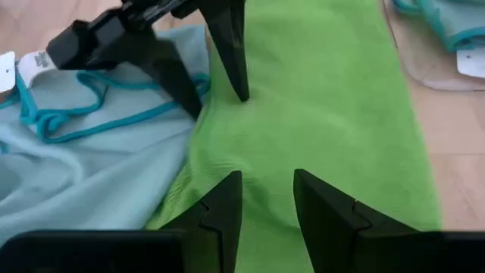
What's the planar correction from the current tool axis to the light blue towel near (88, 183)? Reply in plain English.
Move 0.11 m left and 0.03 m down.
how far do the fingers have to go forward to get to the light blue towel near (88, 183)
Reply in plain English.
0.04 m or so.
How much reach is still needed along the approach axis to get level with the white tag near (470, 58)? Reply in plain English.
0.09 m.
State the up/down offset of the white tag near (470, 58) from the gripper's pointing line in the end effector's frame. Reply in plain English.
Just 0.05 m up.
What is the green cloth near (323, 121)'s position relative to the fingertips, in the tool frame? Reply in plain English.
Looks like 0.04 m right, 0.01 m up and 0.07 m forward.
